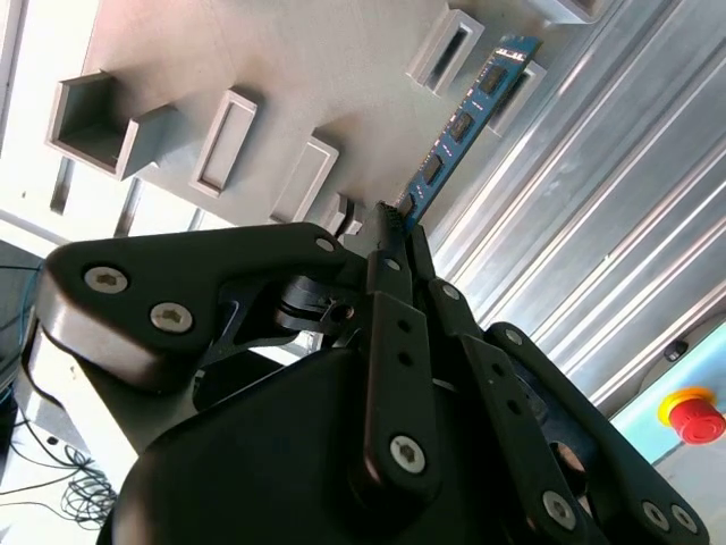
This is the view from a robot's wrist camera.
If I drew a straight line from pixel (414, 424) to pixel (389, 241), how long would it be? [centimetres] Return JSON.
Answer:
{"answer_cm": 8.0}
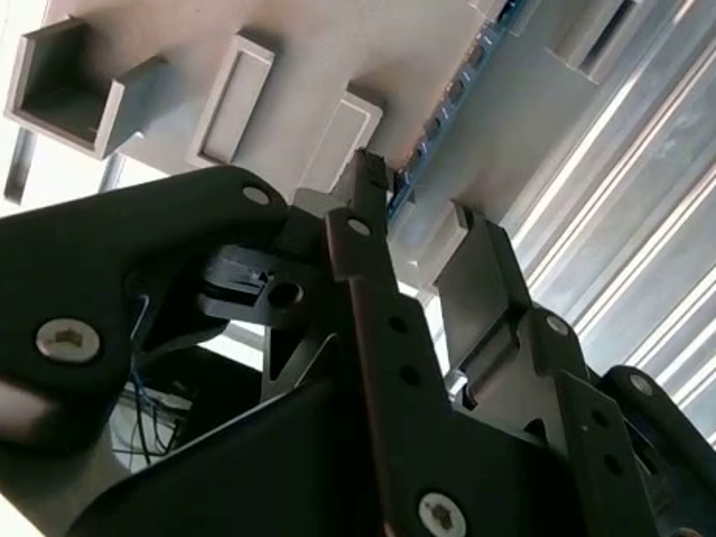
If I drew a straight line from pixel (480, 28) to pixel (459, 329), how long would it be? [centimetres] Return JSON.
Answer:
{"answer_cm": 14.5}
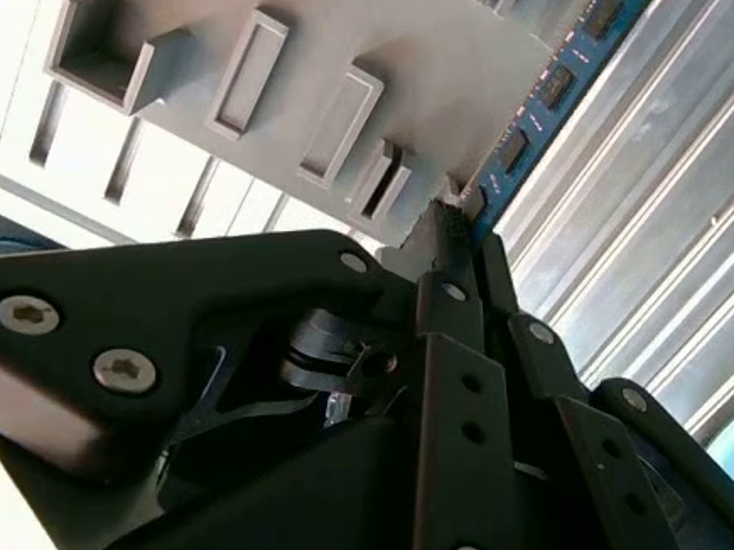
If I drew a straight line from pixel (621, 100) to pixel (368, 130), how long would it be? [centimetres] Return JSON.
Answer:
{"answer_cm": 12.1}
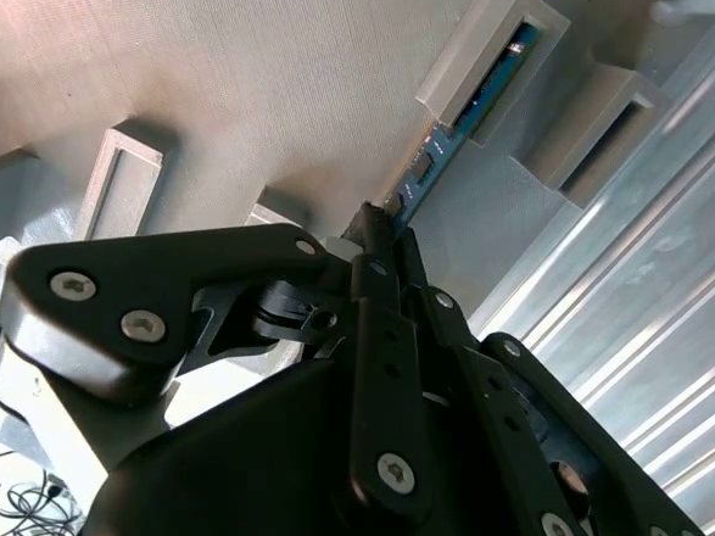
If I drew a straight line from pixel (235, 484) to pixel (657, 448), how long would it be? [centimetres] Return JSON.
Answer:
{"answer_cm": 23.6}
